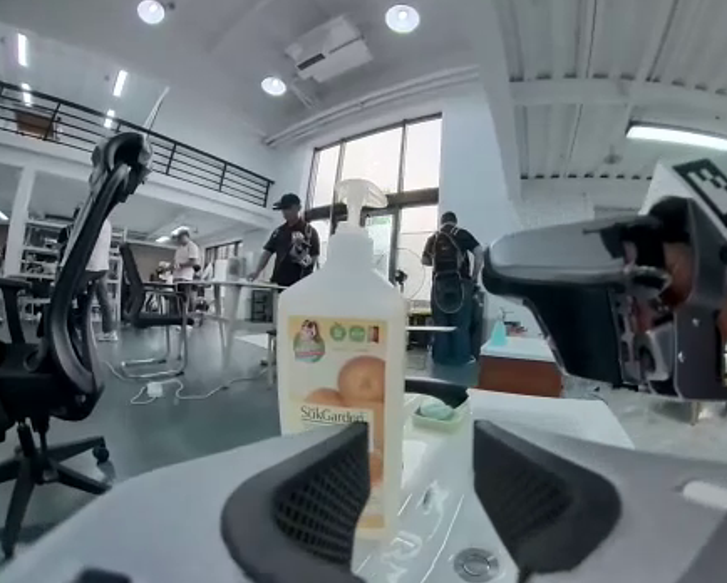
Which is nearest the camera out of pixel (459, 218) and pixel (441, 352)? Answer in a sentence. Of pixel (459, 218) and pixel (441, 352), the shallower in depth is pixel (441, 352).
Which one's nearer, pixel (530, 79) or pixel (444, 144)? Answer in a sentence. In this photo, of pixel (530, 79) and pixel (444, 144), the one closer to the camera is pixel (530, 79).
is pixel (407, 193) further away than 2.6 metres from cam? Yes
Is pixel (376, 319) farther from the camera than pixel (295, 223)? No
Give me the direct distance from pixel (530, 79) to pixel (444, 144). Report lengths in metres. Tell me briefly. Straight-line distance, pixel (530, 79) to pixel (444, 144): 2.64 metres.
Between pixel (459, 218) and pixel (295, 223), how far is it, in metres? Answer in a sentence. Going straight from pixel (295, 223) to pixel (459, 218) covers 2.61 metres.
